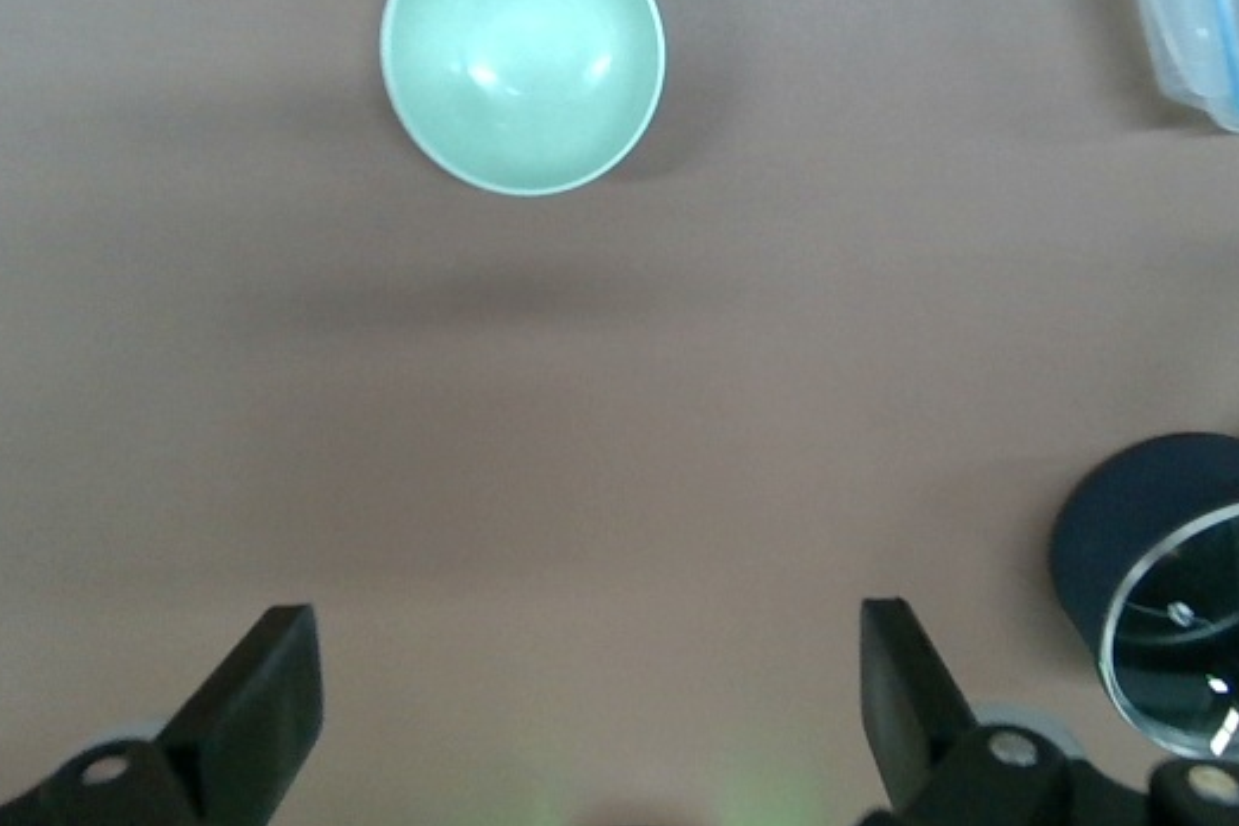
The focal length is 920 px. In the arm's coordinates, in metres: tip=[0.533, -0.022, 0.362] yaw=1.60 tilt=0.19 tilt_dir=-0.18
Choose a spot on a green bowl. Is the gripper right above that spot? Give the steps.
Green bowl: at (523, 32)
Spot straight below the gripper: (652, 191)
Error right in the picture ≈ -0.066 m
Error up in the picture ≈ 0.087 m
Picture right, in the arm's axes = (cos(yaw), sin(yaw)) = (cos(1.60), sin(1.60)) = (-0.029, 1.000)
Picture up, in the arm's axes = (-sin(yaw), cos(yaw)) = (-1.000, -0.029)
Move = error right × picture right + error up × picture up = -0.066 × (-0.029, 1.000) + 0.087 × (-1.000, -0.029) = (-0.085, -0.069) m
Target = tip + move = (0.533, -0.022) + (-0.085, -0.069) = (0.448, -0.091) m
Length of the move = √((-0.085)² + (-0.069)²) = 0.109 m
Lined up (within 0.02 m)? 0.109 ≥ 0.02, so no
